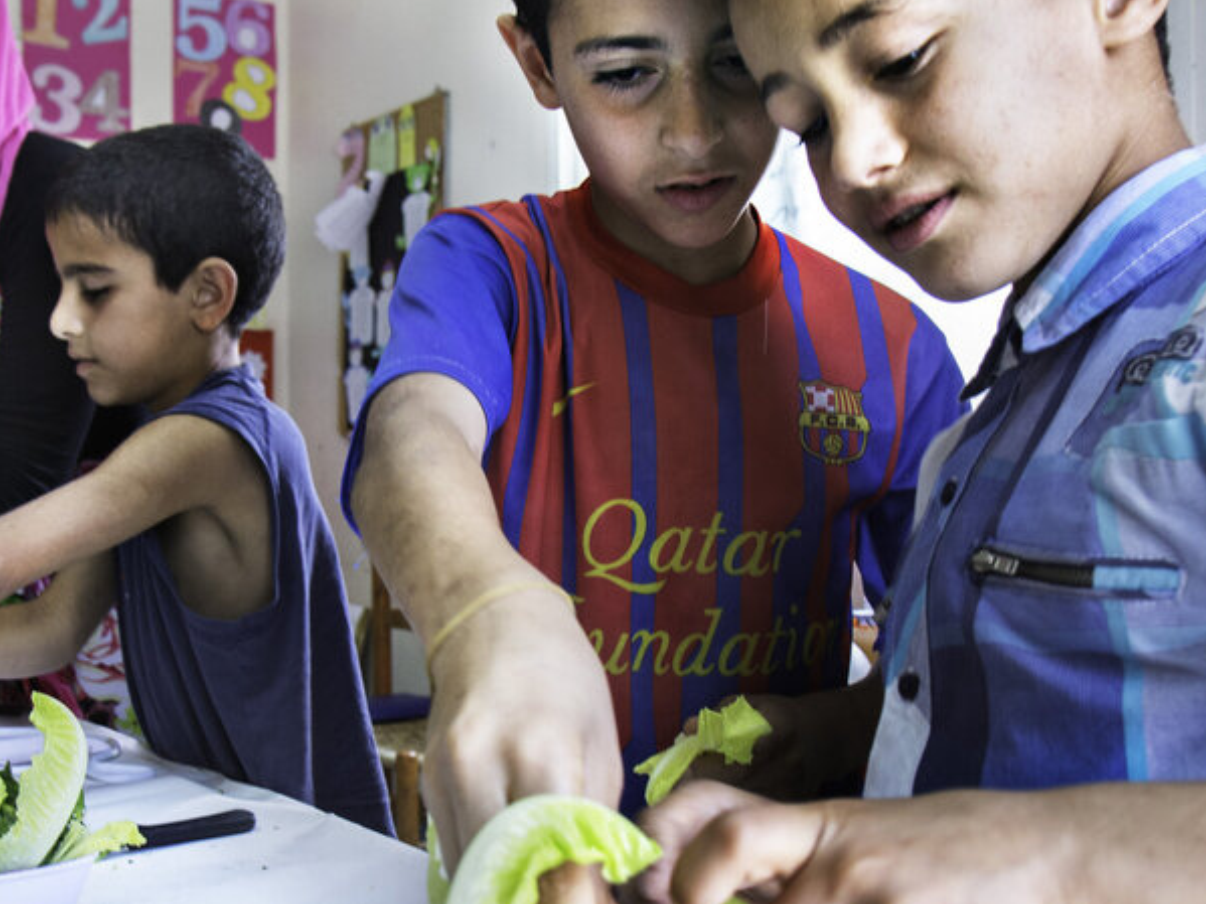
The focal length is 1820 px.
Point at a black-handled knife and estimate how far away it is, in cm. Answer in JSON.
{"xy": [196, 828], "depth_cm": 117.6}
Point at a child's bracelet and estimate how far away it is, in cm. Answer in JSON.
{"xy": [480, 607], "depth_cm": 74.1}
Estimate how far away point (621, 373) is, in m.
1.148
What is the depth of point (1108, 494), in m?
0.745
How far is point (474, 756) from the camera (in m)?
0.667
